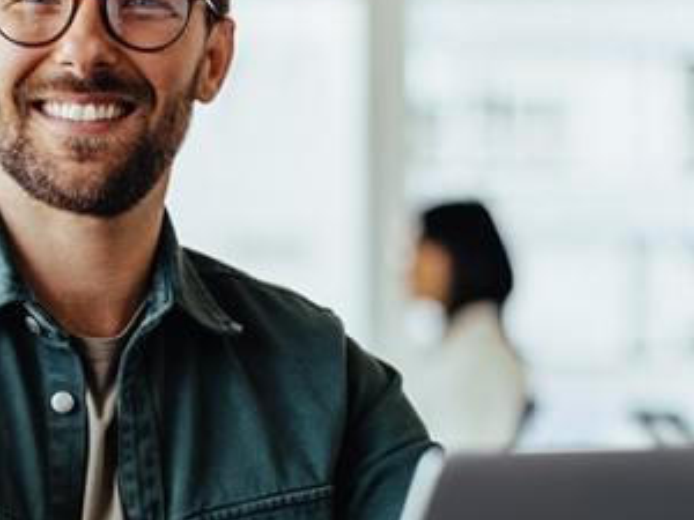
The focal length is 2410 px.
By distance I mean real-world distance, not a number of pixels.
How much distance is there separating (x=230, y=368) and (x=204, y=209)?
19.3 feet

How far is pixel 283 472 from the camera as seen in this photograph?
66.2 inches

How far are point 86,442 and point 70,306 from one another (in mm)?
125

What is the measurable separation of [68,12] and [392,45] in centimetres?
591

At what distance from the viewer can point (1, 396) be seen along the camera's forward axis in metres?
1.62

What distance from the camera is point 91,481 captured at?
5.39 feet

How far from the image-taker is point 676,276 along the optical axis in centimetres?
774

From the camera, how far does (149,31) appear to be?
1.68 metres

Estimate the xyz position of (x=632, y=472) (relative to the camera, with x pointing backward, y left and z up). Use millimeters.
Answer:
(-1027, -120, -90)

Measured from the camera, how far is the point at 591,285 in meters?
7.63

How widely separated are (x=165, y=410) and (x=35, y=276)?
0.46 ft

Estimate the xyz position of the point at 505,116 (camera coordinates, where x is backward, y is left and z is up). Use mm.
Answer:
(-7622, -491, 446)

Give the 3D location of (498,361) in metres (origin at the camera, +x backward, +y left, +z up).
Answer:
(-5.33, -0.33, -0.22)

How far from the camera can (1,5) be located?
5.41 feet

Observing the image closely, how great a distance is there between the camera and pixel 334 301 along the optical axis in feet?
25.0

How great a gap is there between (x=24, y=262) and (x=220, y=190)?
589 cm

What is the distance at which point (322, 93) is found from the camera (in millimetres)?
7586

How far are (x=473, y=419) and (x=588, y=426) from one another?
2276mm
